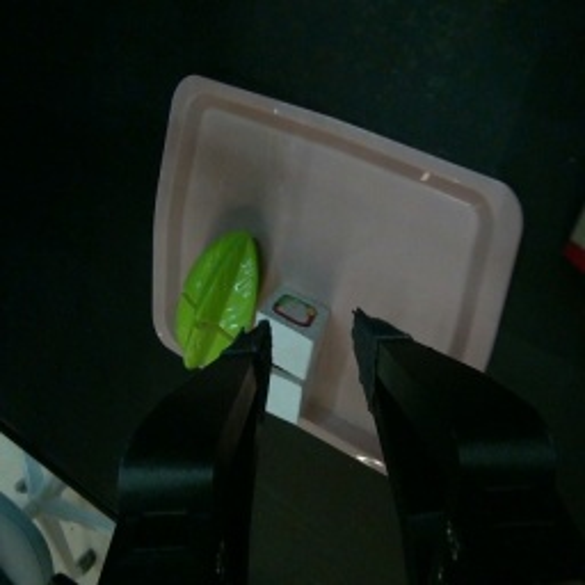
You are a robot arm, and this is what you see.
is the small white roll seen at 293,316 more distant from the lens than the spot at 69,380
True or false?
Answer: False.
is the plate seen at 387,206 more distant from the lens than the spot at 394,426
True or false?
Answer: True.
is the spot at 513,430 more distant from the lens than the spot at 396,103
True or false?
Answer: False.
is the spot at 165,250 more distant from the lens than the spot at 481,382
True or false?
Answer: True.
